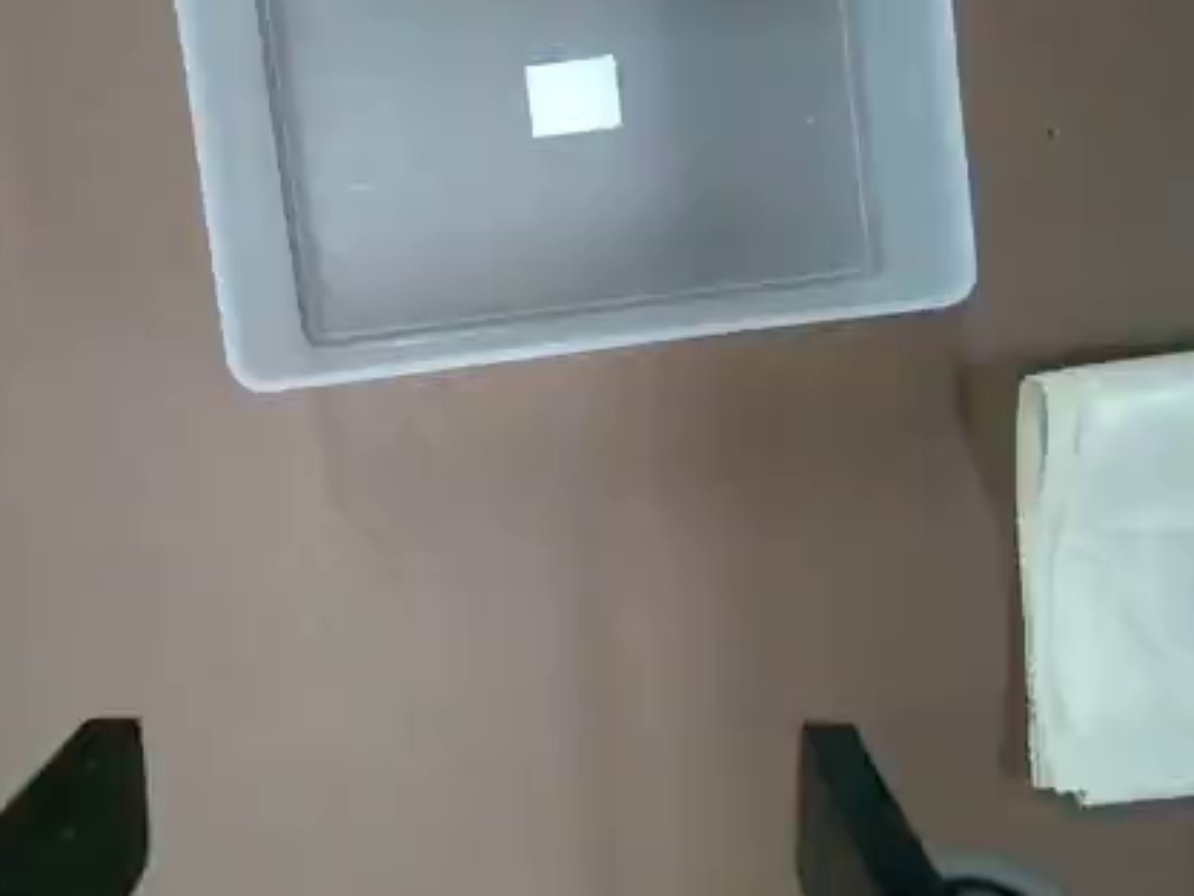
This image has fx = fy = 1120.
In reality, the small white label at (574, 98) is 4.5 cm wide.
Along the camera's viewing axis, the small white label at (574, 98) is 56.8 cm out.
